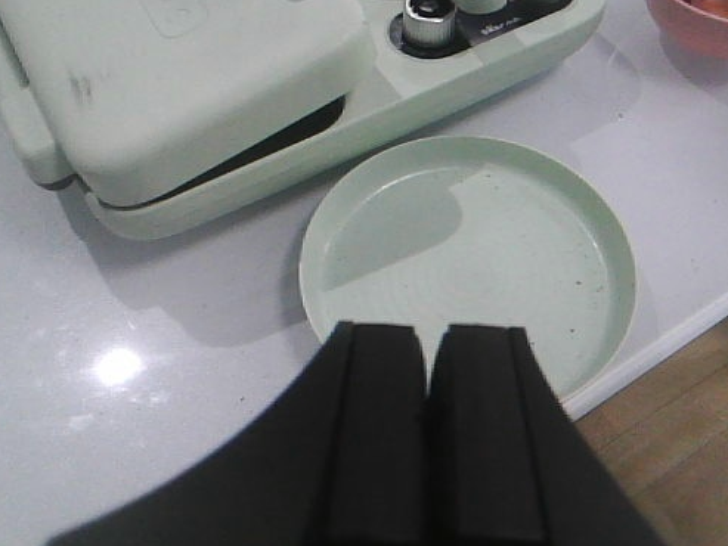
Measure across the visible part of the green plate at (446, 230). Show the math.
True size ≈ 18.4 cm
Edges: (314, 216), (634, 293)
Size in pixels = √((634 - 314)² + (293 - 216)²) = 329 px
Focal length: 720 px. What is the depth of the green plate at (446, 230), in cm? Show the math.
Distance from the camera = focal length · true size / size in pixels = 720 · 18.4 / 329 = 40.3 cm
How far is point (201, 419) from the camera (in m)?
0.363
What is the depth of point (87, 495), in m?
0.341
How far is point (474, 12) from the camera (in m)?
0.411
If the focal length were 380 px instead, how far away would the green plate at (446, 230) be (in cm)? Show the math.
Distance from the camera = focal length · true size / size in pixels = 380 · 18.4 / 329 = 21.3 cm
